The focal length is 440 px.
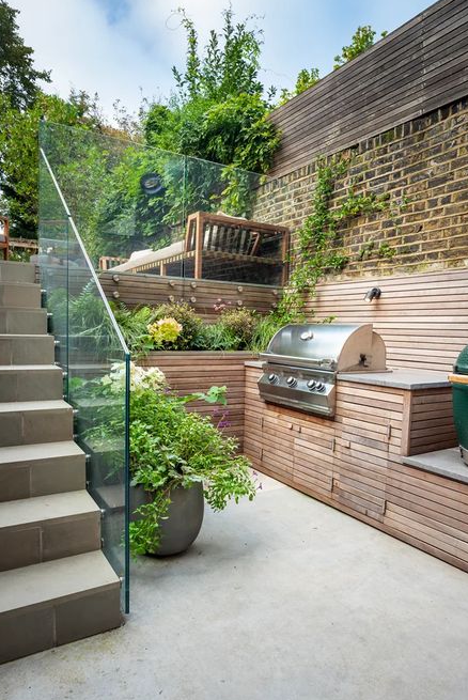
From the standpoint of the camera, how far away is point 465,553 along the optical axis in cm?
250

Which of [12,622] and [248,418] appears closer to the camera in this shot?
[12,622]

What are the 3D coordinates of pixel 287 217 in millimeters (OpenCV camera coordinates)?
(671, -1643, 5525)

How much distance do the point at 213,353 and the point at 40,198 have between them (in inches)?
90.7

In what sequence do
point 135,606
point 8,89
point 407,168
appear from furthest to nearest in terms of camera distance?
point 8,89
point 407,168
point 135,606

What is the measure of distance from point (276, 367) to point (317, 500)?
3.78 ft

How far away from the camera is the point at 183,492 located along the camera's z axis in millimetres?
2470

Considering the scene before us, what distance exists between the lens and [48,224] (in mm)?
3889

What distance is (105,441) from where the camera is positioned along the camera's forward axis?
2.20 metres

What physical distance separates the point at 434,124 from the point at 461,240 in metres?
1.09

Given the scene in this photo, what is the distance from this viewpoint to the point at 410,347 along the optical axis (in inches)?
153

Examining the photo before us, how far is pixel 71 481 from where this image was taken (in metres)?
2.37

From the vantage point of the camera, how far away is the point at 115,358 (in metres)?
2.05

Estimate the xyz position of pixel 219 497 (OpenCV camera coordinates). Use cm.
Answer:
(-8, 83, 250)

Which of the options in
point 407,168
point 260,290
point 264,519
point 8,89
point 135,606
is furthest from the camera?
point 8,89

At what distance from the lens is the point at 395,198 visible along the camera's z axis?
4147 mm

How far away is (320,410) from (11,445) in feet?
6.98

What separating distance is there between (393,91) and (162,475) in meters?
4.07

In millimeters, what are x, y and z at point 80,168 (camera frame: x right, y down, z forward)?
(-1608, -1905, 4688)

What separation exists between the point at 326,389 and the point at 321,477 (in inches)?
28.2

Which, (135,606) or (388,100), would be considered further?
(388,100)

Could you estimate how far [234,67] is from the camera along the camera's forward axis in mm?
9055
